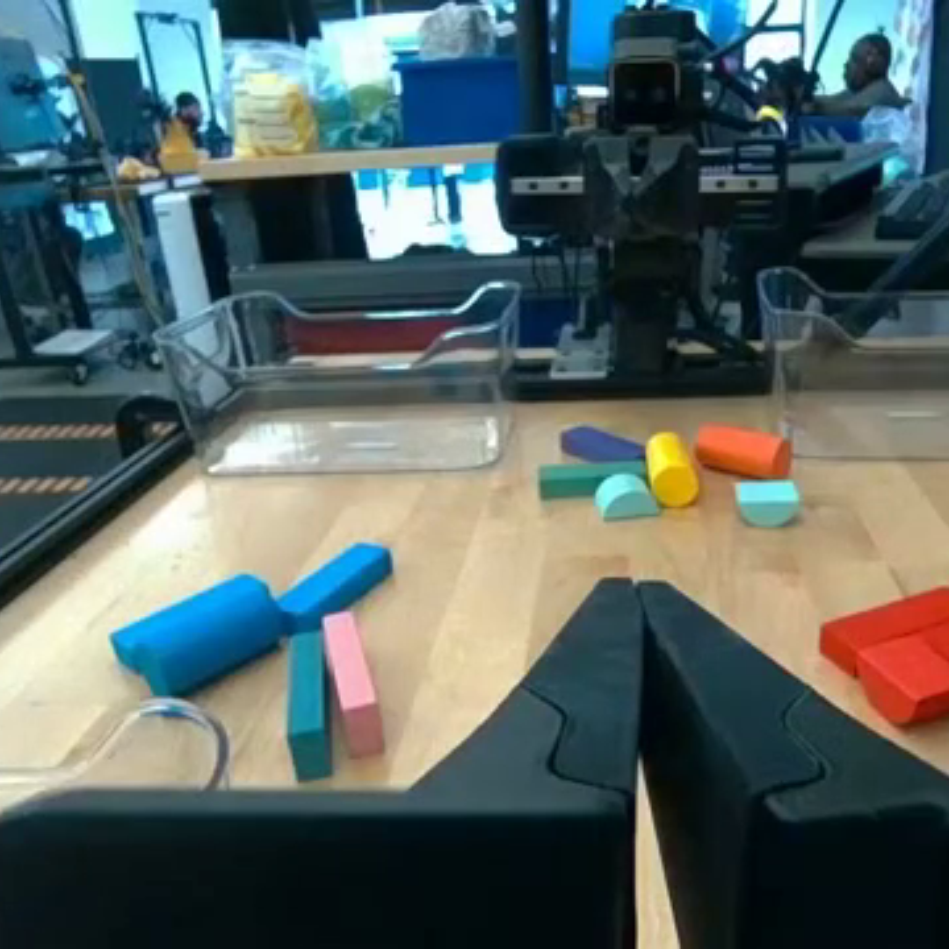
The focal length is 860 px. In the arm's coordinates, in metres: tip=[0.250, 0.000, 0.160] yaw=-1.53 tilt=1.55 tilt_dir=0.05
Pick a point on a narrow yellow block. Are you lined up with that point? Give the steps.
Narrow yellow block: at (670, 470)
Going straight down, the gripper lands: below the picture
Gap right in the picture ≈ 0.047 m
Gap up in the picture ≈ 0.388 m
Picture right, in the arm's axes = (cos(yaw), sin(yaw)) = (cos(-1.53), sin(-1.53)) = (0.041, -0.999)
Picture up, in the arm's axes = (-sin(yaw), cos(yaw)) = (0.999, 0.041)
Move = gap right * picture right + gap up * picture up = 0.047 * (0.041, -0.999) + 0.388 * (0.999, 0.041) = (0.390, -0.031) m
Target = tip + move = (0.250, 0.000) + (0.390, -0.031) = (0.640, -0.031) m
Length of the move = sqrt(0.390^2 + (-0.031)^2) = 0.391 m
Lined up (within 0.02 m)? 0.391 >= 0.02, so no
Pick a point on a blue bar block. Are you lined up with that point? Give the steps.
Blue bar block: at (359, 568)
Going straight down, the gripper lands: below the picture
Gap right in the picture ≈ -0.127 m
Gap up in the picture ≈ 0.307 m
Picture right, in the arm's axes = (cos(yaw), sin(yaw)) = (cos(-1.53), sin(-1.53)) = (0.041, -0.999)
Picture up, in the arm's axes = (-sin(yaw), cos(yaw)) = (0.999, 0.041)
Move = gap right * picture right + gap up * picture up = -0.127 * (0.041, -0.999) + 0.307 * (0.999, 0.041) = (0.301, 0.139) m
Target = tip + move = (0.250, 0.000) + (0.301, 0.139) = (0.551, 0.139) m
Length of the move = sqrt(0.301^2 + 0.139^2) = 0.332 m
Lined up (within 0.02 m)? 0.332 >= 0.02, so no
